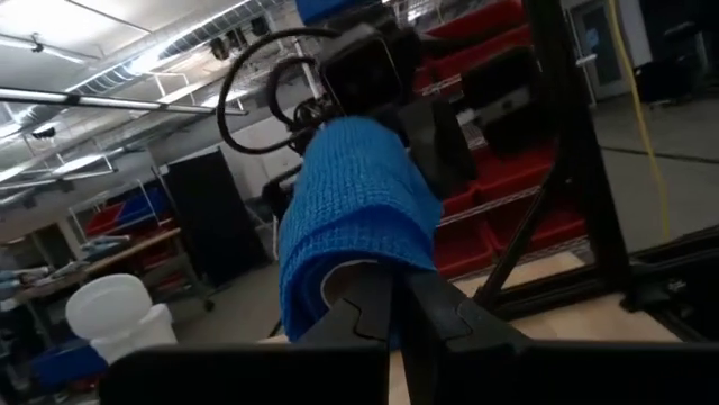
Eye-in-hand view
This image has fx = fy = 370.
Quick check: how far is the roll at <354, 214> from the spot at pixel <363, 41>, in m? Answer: 0.17 m.
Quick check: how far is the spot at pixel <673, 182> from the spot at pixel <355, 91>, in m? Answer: 3.33 m.
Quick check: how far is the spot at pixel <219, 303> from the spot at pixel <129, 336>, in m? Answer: 1.80 m.
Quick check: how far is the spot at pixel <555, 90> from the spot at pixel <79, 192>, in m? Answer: 5.98 m.
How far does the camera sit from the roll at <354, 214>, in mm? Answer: 98 mm.
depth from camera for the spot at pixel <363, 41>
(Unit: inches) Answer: 9 in.
